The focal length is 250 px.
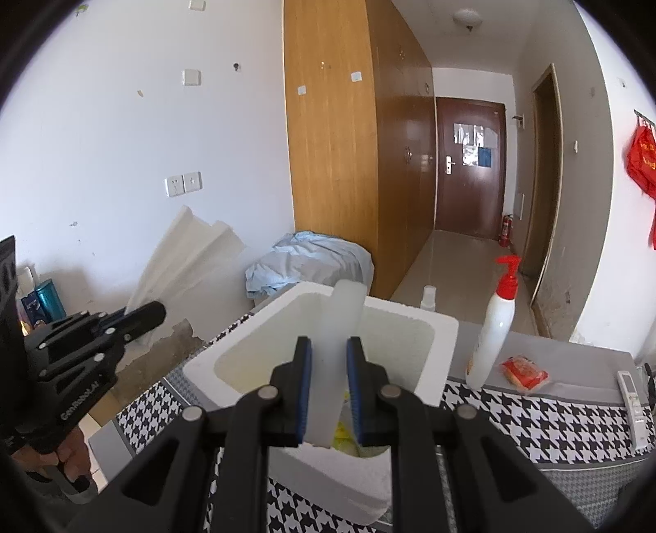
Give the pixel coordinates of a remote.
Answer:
[632, 394]

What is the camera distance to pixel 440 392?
0.141 metres

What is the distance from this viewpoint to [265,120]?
1198mm

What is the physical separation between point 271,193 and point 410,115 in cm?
129.5

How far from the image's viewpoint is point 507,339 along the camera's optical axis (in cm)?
37.9

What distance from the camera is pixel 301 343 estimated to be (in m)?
0.113

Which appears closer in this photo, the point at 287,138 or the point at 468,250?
the point at 287,138

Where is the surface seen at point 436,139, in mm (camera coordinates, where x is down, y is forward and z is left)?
(-1970, 2919, -1519)

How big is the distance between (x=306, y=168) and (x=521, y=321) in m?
1.881

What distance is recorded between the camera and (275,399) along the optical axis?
0.246ft

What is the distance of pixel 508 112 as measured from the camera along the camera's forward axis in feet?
7.109

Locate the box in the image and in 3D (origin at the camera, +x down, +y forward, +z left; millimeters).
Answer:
[205, 365], at (67, 171, 96)

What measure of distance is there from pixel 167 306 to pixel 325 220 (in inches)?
56.17

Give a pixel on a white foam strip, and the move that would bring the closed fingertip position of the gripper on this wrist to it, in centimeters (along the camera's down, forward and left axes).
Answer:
[340, 345], offset (-0.2, 0.0, -0.5)

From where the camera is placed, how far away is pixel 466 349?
37.8 cm

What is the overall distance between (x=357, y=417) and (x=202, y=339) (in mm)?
1315

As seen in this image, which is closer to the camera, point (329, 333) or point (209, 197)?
point (329, 333)

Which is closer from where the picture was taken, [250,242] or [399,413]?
[399,413]

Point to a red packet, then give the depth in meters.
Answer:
(525, 371), 0.280 meters

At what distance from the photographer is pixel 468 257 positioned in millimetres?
2557

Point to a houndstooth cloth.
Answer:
[533,422]

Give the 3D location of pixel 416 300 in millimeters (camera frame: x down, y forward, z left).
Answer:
(167, 1861, -680)
